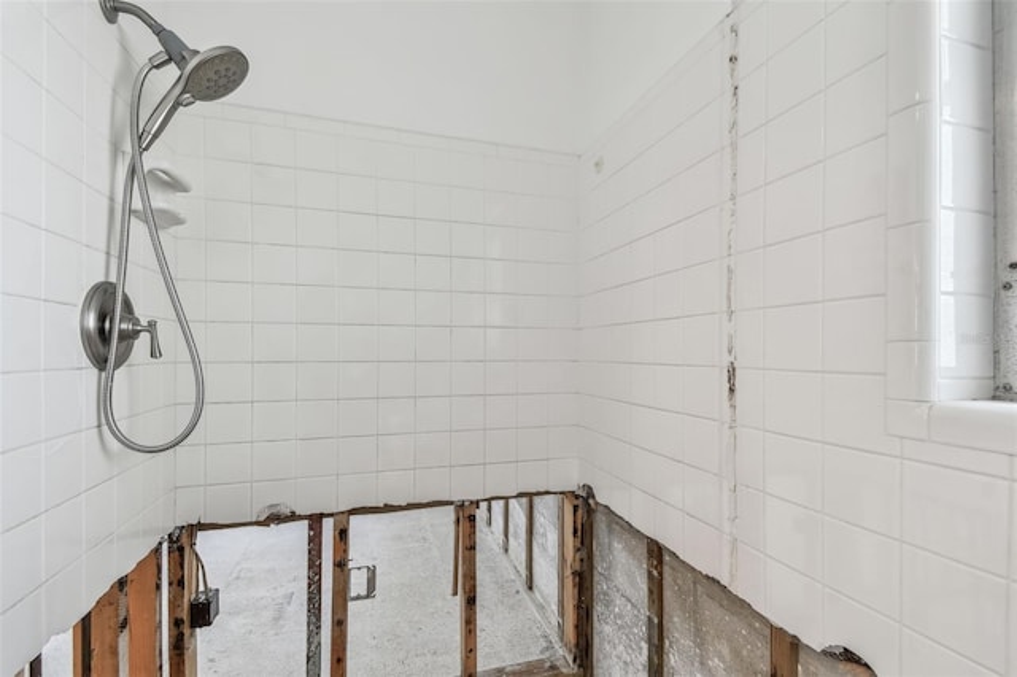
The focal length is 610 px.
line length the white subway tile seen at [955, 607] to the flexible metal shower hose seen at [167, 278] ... 130.0 centimeters
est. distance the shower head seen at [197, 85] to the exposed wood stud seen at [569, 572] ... 144.5 centimeters
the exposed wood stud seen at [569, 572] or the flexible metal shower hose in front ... The flexible metal shower hose
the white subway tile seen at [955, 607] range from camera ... 74.2 centimeters
